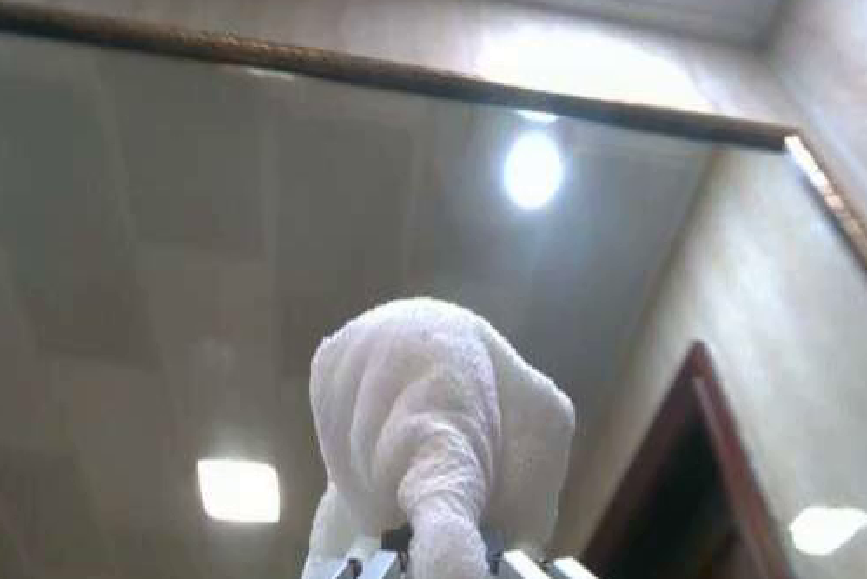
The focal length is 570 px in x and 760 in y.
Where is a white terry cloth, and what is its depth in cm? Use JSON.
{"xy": [443, 435], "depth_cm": 19.4}
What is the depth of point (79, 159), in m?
1.01
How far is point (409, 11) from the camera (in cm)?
83.2
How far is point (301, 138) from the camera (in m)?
1.01
